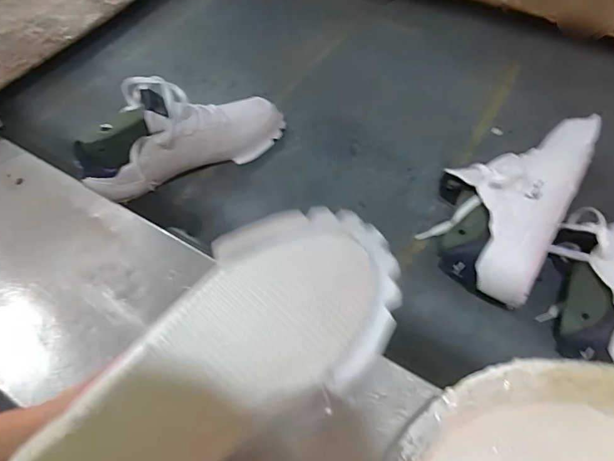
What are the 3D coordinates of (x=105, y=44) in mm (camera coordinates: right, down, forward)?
(-381, -352, 847)

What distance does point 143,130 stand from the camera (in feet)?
1.962

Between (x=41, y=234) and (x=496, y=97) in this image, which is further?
(x=496, y=97)

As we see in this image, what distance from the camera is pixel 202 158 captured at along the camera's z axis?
0.657 metres

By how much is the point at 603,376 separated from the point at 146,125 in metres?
0.562

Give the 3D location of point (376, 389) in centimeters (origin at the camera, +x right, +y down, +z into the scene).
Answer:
(6.9, 15.7, 45.7)

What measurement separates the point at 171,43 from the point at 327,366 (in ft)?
2.462

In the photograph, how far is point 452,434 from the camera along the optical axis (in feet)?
1.243

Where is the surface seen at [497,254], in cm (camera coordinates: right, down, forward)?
(20.9, 2.6, 50.3)

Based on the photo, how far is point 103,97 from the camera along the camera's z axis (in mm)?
769

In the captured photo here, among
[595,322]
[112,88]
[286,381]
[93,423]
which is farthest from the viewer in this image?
[112,88]

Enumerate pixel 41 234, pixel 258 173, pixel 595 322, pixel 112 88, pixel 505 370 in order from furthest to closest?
pixel 112 88, pixel 258 173, pixel 41 234, pixel 595 322, pixel 505 370

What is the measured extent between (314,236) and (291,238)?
0.017m

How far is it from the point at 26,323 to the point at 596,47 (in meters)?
0.977

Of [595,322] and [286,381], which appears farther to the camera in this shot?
[595,322]

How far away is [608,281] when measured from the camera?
0.490 meters

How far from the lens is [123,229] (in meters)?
0.575

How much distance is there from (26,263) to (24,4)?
25.27 inches

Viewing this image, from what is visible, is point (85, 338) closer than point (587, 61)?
Yes

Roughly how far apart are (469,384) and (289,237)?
7.62 inches

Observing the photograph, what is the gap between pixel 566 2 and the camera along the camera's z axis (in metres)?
0.813

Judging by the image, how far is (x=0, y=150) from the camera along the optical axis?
675mm

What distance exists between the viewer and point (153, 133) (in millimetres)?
599
